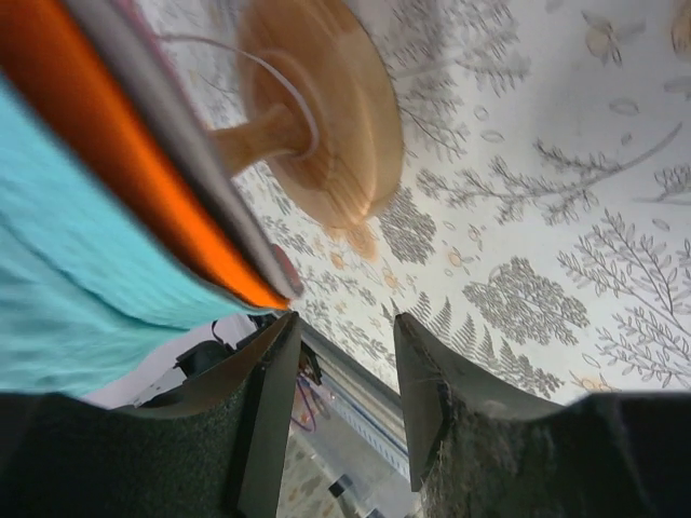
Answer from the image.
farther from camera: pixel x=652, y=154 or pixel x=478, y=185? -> pixel x=478, y=185
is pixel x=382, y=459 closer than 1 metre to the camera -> yep
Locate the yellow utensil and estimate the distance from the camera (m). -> There isn't a yellow utensil in this view.
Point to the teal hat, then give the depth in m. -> x=86, y=271, 0.170 metres
